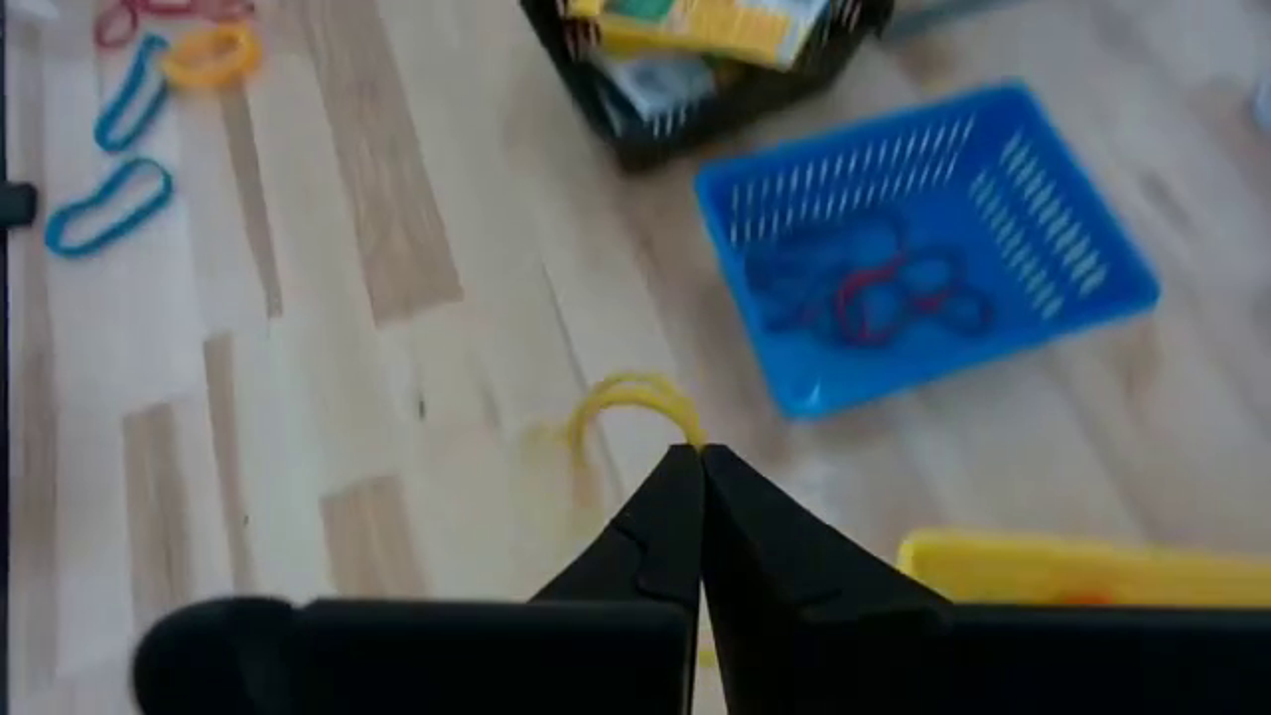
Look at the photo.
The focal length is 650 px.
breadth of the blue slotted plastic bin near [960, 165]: 154 mm
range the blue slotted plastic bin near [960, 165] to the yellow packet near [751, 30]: 122 mm
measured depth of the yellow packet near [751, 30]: 288 mm
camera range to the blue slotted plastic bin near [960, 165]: 313 mm
